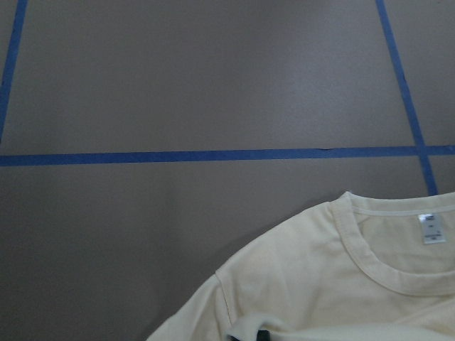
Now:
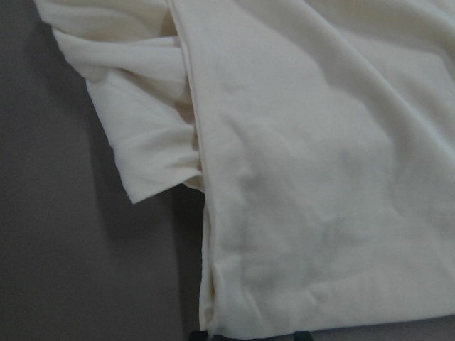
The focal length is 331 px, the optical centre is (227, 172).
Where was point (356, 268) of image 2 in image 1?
out of view
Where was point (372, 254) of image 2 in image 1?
out of view
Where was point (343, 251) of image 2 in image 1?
out of view
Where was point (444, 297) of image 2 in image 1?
out of view
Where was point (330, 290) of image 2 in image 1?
out of view
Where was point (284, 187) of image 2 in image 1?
out of view
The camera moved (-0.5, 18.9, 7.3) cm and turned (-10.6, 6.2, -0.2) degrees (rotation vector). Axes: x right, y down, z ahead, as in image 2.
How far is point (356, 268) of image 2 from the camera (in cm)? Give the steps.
Match in image 1: out of view, so can't triangulate
Estimated depth ≈ 16.7 cm
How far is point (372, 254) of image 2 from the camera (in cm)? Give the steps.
Match in image 1: out of view, so can't triangulate
Estimated depth ≈ 17.0 cm
